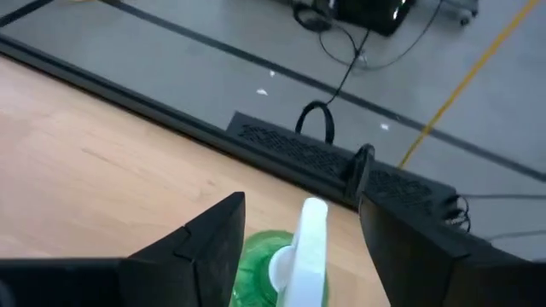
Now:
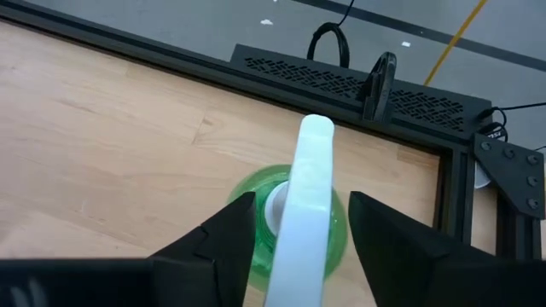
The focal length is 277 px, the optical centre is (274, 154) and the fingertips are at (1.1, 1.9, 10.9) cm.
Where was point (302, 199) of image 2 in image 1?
[305, 265]
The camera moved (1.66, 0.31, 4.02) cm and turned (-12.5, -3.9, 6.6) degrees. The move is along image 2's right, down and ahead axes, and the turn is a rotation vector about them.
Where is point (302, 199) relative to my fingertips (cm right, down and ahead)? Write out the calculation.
In image 1: (305, 265)
Lens distortion: small
Without the rotation = (305, 265) rotated by (12.5, 3.9, -6.6) degrees = (331, 195)
Disparity in x = 331 − 302 = 29 px
Pixels from centre = 331 − 274 = 57 px
Depth = (focal length × move right − pixels from centre × move ahead) ÷ disparity = (277 × 1.66 − 57 × 4.02) ÷ 29 = (459.82 − 229.14) ÷ 29 = 230.68 ÷ 29 = 8.0 cm
Right of the camera = (x − centre x) × depth ÷ focal length = (302 − 274) × 8.0 ÷ 277 = 0.8 cm
Down from the camera = (y − centre y) × depth ÷ focal length = (199 − 154) × 8.0 ÷ 277 = 1.3 cm
Offset = (right, down, depth) − fingertips = (0.8, 1.3, 8.0) − (1.1, 1.9, 10.9) = (-0.3, -0.6, -2.9) cm
Would the fingertips close on that exact spot? maybe
